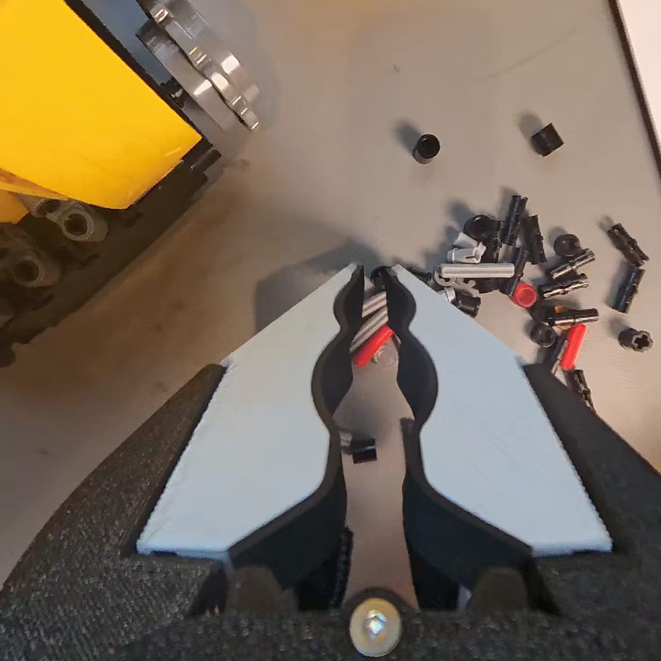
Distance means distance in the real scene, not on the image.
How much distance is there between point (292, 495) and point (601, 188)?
144 mm

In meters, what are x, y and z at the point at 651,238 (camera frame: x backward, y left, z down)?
(-0.151, -0.110, -0.032)

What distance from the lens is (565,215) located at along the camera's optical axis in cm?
15.2

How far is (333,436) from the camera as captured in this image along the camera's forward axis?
0.264 feet

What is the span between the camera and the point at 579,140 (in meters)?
0.149

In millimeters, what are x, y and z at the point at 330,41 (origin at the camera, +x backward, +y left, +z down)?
(-148, -1, -91)

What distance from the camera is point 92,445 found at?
16.8 cm

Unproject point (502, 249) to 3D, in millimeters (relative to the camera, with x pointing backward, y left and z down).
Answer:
(-152, -58, -27)

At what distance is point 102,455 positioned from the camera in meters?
0.168

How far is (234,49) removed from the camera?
150 millimetres

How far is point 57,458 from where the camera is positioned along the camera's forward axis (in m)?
0.169

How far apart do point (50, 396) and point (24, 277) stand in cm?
5.8

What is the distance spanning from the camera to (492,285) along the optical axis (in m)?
0.150

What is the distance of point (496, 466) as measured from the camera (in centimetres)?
7.2
